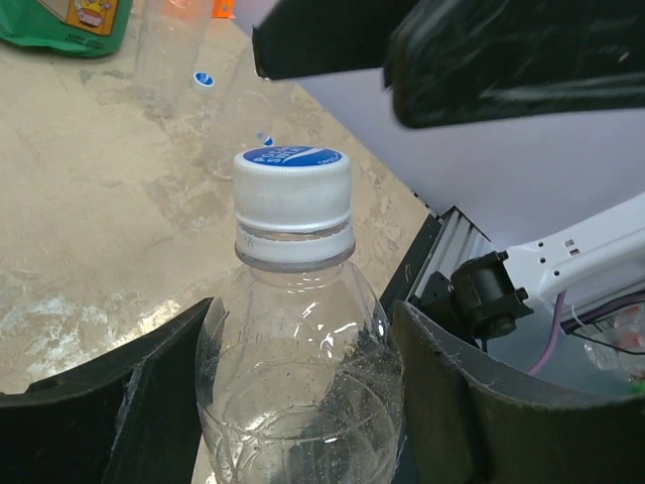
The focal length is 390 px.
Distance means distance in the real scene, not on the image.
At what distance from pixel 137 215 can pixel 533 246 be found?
16.57 inches

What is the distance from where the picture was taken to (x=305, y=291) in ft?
0.322

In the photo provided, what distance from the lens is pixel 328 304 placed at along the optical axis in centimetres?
9.9

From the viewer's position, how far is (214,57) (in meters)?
0.614

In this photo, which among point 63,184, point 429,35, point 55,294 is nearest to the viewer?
point 429,35

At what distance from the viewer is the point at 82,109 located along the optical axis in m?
0.437

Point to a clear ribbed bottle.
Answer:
(302, 403)

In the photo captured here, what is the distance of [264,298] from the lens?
9.9cm

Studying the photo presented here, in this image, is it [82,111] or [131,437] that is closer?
[131,437]

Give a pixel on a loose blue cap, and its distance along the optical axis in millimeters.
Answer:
[204,78], 552 millimeters

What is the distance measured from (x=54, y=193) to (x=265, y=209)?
0.379 m

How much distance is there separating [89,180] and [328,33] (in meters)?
0.372

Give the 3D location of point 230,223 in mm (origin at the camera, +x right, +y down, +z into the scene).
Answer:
(-116, -26, 463)

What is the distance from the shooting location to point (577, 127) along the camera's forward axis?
23.08 inches

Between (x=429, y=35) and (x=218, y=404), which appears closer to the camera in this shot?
(x=429, y=35)

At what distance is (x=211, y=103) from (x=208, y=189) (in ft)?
0.519

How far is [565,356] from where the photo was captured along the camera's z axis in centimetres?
67.9

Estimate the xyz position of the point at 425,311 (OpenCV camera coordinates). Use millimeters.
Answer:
(131, 89, 530)

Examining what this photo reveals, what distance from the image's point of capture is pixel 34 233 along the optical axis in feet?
1.133
